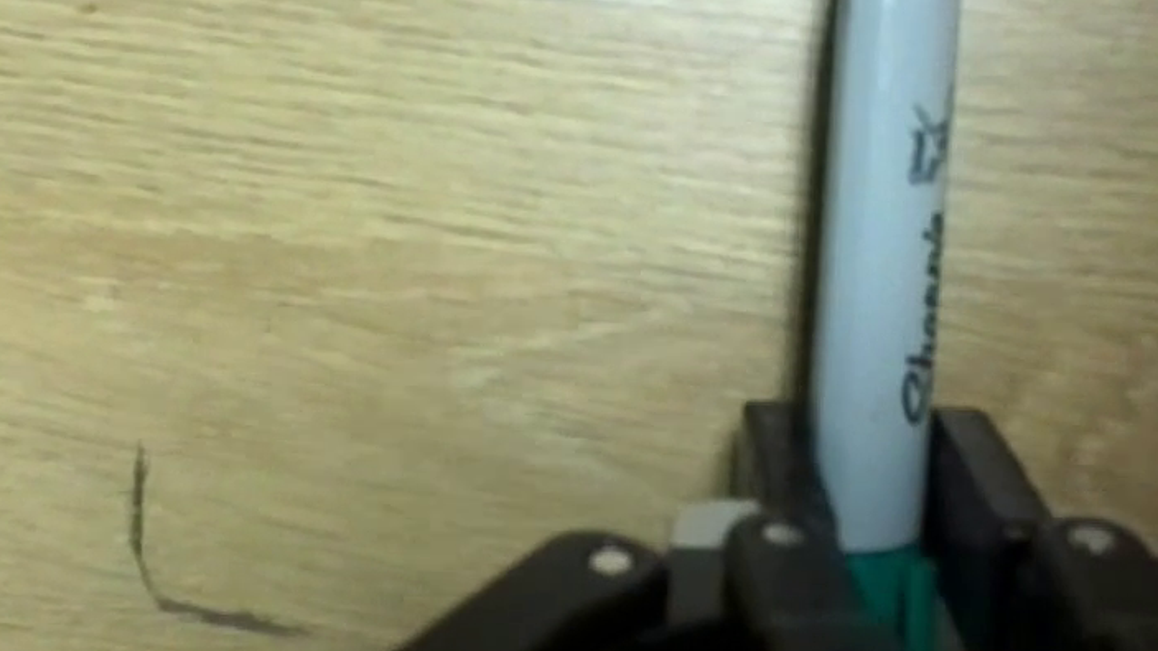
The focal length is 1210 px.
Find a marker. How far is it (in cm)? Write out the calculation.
Location: (896, 12)
Endpoints: (822, 206), (942, 214)
Size in the image = √((942 - 822)² + (214 - 206)²) = 120 px
Physical size ≈ 1.6 cm
Distance = focal length · physical size / size in the image = 1210 · 1.6 / 120 = 16.1 cm
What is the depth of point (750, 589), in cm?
11.7
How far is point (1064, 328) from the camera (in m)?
0.187
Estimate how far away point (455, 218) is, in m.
0.190
